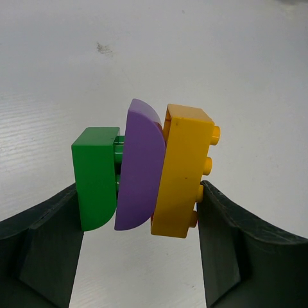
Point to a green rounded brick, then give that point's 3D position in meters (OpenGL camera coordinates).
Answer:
(95,176), at (-0.027, -0.011, -0.115)

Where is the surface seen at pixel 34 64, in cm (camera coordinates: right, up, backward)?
(-13.4, 10.0, -27.8)

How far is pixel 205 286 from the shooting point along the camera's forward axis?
0.383 feet

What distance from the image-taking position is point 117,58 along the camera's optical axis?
316mm

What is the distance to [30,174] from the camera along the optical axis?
0.26 m

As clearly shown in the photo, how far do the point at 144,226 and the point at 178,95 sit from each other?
6.92 inches

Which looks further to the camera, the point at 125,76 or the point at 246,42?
the point at 246,42

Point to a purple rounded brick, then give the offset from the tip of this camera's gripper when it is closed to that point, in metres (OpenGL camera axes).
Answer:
(140, 170), offset (0.003, 0.012, 0.035)

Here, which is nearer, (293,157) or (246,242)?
(246,242)

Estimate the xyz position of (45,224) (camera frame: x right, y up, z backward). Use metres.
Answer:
(-0.038, -0.025, -0.086)

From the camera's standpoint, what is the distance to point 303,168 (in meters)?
0.41

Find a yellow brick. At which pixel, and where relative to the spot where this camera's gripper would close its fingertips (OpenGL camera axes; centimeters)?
[182,170], offset (2.1, 1.2, 3.5)

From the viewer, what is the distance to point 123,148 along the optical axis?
0.11 m

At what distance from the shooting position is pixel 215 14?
38.7cm

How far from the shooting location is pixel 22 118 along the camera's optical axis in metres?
0.27

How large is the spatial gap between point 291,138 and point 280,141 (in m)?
0.03

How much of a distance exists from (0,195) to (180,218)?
0.685ft

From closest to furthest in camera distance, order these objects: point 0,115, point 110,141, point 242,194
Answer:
point 110,141
point 0,115
point 242,194

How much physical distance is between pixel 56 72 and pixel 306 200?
16.15 inches

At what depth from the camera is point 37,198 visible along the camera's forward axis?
0.851 feet
